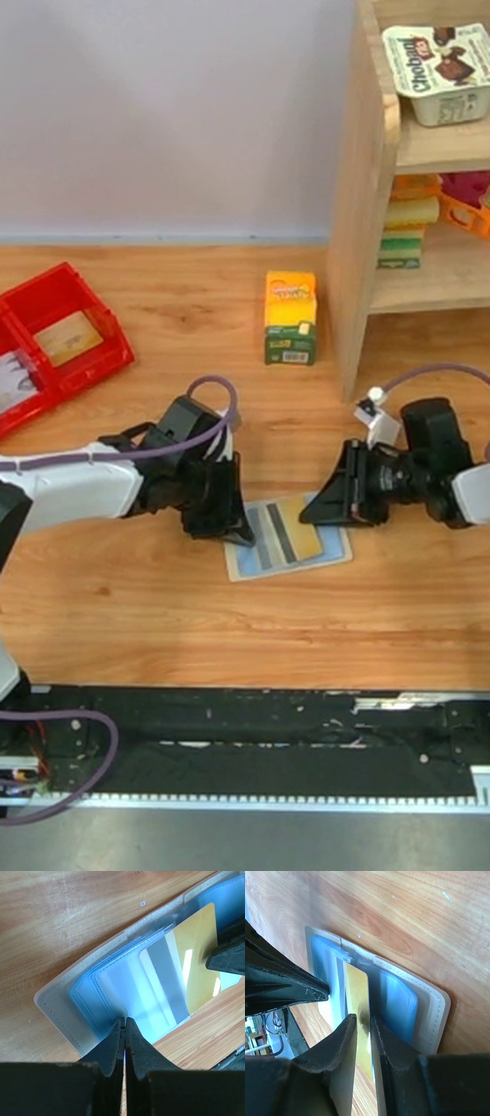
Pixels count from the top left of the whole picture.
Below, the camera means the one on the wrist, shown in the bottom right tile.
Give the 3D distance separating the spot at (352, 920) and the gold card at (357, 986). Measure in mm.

Estimated: 47 millimeters.

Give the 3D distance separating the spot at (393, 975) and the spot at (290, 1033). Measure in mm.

Estimated: 393 millimeters.

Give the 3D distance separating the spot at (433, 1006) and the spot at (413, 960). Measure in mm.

Estimated: 26 millimeters.

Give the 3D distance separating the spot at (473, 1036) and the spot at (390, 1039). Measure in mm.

Estimated: 37 millimeters.

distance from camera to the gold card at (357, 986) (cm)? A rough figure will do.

15 centimeters.

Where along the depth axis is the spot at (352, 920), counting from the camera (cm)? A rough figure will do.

The camera is 16 centimeters from the spot at (352, 920).

